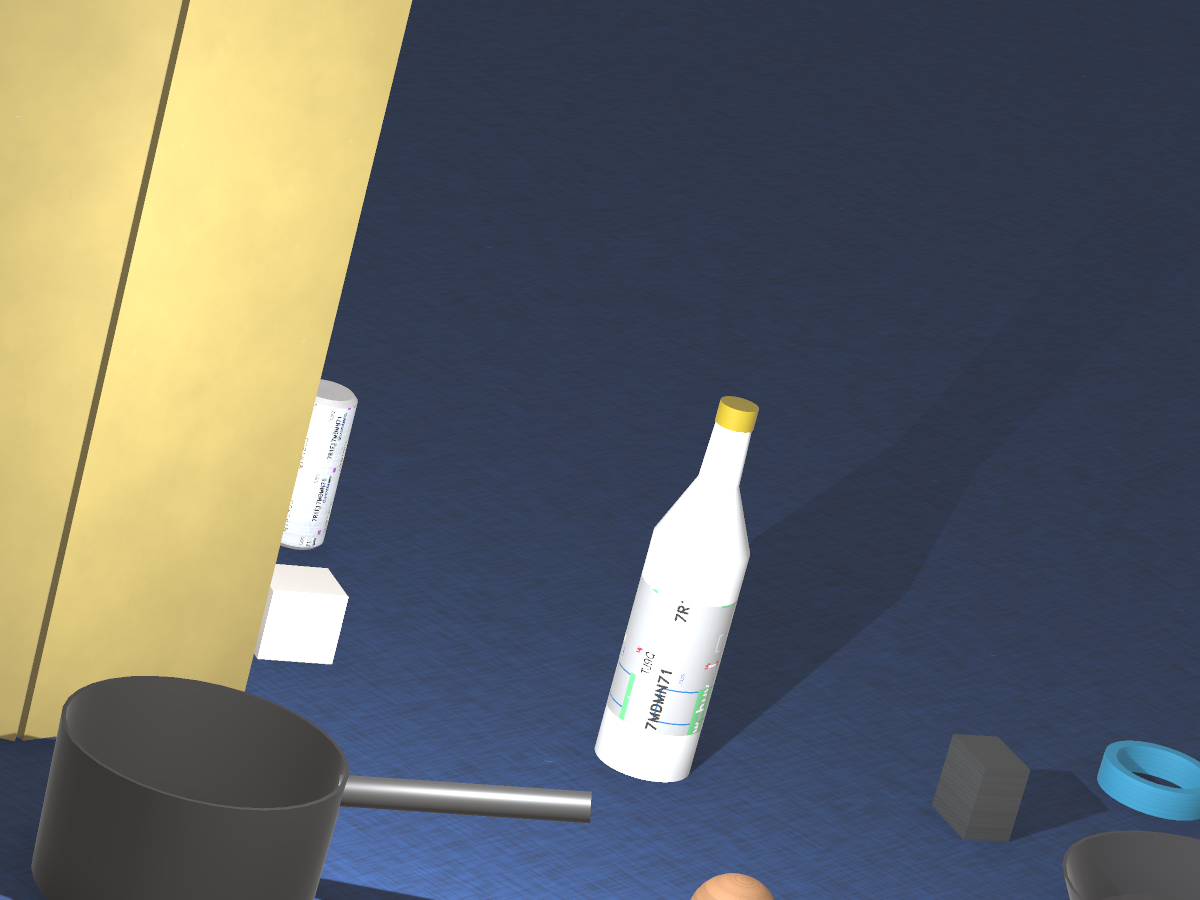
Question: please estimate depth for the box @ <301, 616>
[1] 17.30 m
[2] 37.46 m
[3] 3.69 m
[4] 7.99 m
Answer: [3]

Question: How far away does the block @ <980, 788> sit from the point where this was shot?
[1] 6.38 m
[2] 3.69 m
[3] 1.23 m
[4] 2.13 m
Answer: [2]

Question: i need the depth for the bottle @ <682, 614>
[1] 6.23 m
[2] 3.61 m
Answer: [2]

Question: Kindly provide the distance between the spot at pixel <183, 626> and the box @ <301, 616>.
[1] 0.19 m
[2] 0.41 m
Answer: [1]

